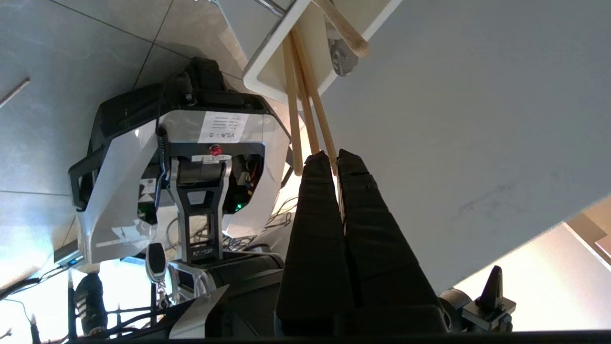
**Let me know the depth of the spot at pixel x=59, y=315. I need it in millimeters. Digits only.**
1283

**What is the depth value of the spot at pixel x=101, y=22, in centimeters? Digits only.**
69.1

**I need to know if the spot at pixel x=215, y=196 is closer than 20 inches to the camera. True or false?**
false

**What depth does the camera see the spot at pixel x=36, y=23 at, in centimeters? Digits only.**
64.5

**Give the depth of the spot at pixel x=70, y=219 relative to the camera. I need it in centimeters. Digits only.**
103.8

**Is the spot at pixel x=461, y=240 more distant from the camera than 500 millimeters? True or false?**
false

